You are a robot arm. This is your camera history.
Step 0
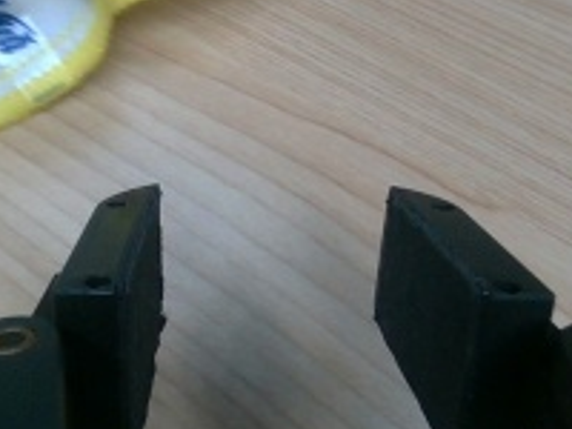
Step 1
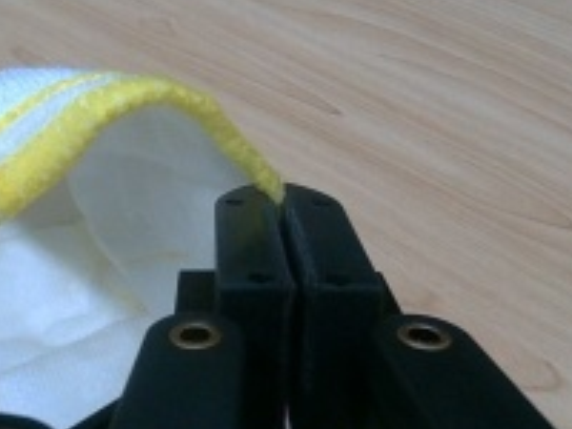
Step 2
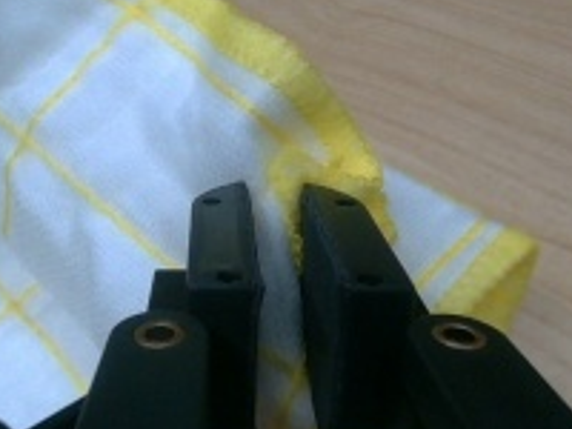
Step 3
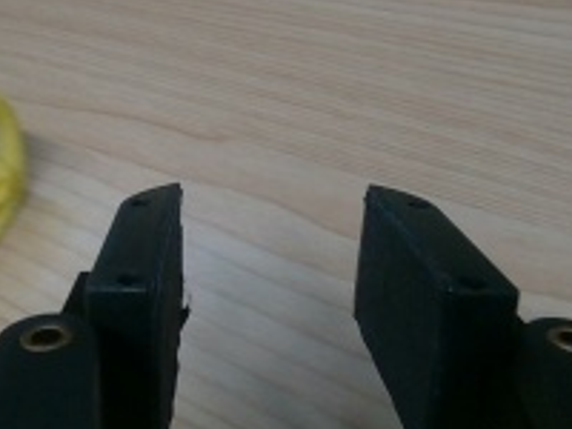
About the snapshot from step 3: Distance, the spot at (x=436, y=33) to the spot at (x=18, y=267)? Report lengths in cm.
Approx. 14.3 cm

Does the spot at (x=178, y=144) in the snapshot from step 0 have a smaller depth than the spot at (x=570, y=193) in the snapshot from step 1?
Yes

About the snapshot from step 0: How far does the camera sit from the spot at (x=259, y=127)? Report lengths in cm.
Approx. 15.1 cm

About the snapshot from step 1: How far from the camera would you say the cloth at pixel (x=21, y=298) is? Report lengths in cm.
Approx. 17.8 cm

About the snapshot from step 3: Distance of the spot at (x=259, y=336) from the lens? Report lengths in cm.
Approx. 14.0 cm

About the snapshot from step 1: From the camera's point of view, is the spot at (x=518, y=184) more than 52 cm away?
No

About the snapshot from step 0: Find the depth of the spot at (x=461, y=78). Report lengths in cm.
Approx. 17.0 cm

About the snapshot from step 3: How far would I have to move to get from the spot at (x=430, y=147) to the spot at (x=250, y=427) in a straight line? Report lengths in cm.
Approx. 8.9 cm

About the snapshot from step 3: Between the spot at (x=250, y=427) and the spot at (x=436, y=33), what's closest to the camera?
The spot at (x=250, y=427)

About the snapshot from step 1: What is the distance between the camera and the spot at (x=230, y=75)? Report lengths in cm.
Approx. 27.8 cm

